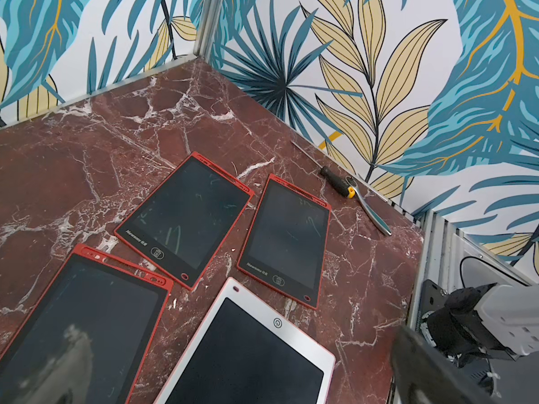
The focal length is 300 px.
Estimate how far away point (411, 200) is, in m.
0.76
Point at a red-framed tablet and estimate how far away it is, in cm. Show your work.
Position in the image: (179, 226)
Endpoints: (152, 192), (222, 241)
Apparent size = sqrt((222 - 152)^2 + (241 - 192)^2) = 85 px
True size ≈ 14.4 cm
Depth = focal length * true size / apparent size = 300 * 14.4 / 85 = 50.8 cm
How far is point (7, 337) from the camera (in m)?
0.34
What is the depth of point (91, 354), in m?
0.35
